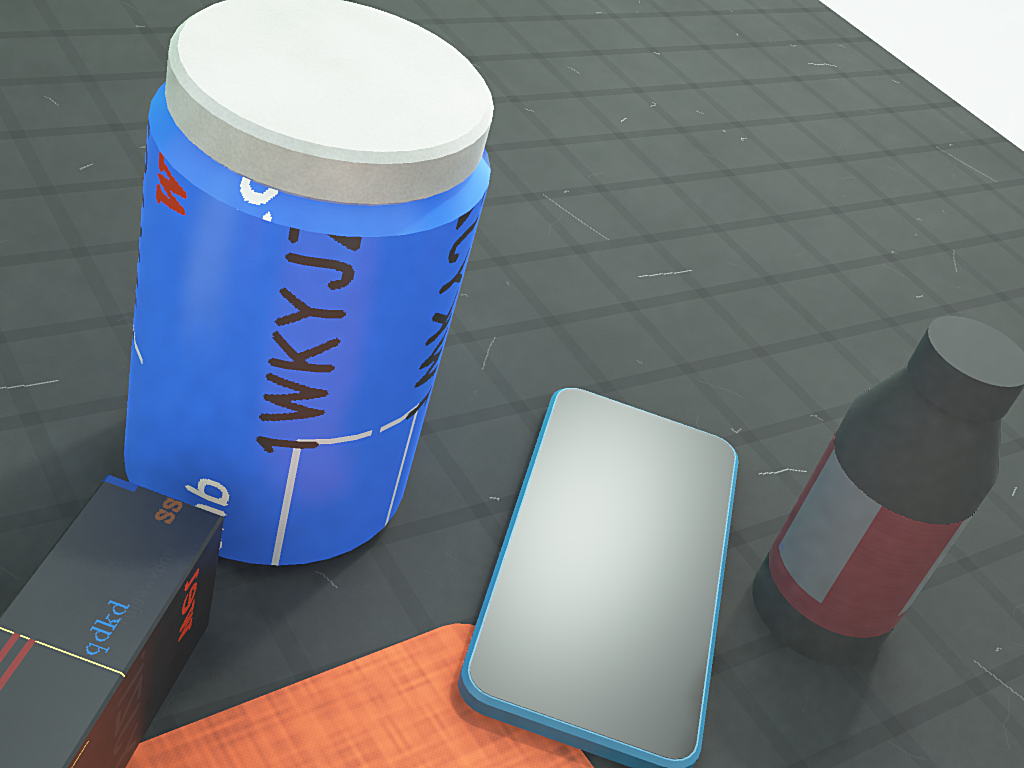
Input: Estimate the distance from the camera to the jar @ (299, 267).
Output: approximately 301mm
Input: Give me the range from the camera to the surface at (168, 586).
Output: approximately 305mm
Input: Find the distance between the surface at (568, 414) and the camera.
Output: approximately 450mm
Input: For the log: distance between the jar @ (299, 267) and the phone @ (608, 586)?
Output: approximately 152mm
Input: Tell me if the bottle @ (890, 494) is beyond 200mm from the camera.
Output: yes
Input: How far does the surface at (85, 648) lie from the point of view of this shot?
Output: approximately 287mm
Input: Range to the phone @ (608, 586)?
Output: approximately 393mm
